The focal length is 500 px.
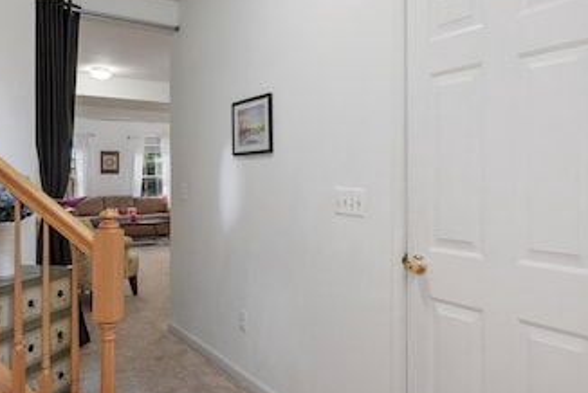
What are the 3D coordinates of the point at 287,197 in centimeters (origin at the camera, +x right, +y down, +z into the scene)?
(-2, 0, 257)

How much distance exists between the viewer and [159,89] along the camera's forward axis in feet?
24.8

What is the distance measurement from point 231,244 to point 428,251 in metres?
1.60

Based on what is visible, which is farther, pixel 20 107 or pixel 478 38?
pixel 20 107

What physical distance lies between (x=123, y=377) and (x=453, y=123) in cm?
247

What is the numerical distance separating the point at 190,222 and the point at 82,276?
48.8 inches

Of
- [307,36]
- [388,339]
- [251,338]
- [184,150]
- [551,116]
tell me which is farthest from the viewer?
[184,150]

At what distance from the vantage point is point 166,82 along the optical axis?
7527mm

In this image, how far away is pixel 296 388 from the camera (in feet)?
8.25

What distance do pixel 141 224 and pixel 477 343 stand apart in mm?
8659

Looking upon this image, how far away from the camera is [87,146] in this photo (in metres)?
10.3

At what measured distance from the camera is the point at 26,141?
306 centimetres

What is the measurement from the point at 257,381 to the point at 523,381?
5.61ft

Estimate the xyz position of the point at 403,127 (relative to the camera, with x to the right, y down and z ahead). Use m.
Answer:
(0.41, -0.26, 1.84)

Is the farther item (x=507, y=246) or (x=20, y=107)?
(x=20, y=107)

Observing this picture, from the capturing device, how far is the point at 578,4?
1287mm

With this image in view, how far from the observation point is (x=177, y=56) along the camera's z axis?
380 cm

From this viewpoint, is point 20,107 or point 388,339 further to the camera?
point 20,107

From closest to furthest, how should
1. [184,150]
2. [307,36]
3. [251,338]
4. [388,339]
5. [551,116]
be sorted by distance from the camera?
[551,116]
[388,339]
[307,36]
[251,338]
[184,150]

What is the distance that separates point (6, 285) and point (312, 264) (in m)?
1.44

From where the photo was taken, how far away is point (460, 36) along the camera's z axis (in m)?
1.61

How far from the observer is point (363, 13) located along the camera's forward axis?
2.04 metres

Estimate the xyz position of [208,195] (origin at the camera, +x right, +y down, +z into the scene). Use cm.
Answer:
(-56, -1, 338)
